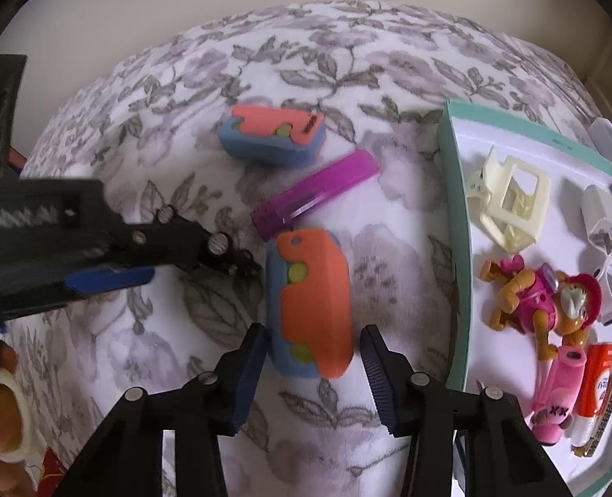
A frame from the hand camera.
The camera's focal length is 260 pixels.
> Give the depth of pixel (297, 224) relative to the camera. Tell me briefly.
It's roughly 14.9 cm from the lens.
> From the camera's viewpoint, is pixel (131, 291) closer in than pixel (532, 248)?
no
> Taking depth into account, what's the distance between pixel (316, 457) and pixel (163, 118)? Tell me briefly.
About 30.8 cm apart.
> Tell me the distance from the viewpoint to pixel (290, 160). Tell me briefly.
15.1 cm, roughly.
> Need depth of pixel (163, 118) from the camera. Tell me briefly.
That's 21.0 cm.
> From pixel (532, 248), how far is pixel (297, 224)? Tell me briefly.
I get 15.2 cm.
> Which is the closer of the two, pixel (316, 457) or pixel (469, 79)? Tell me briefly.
Pixel (316, 457) sits closer.
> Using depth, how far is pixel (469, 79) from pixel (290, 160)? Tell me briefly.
~19.6 cm
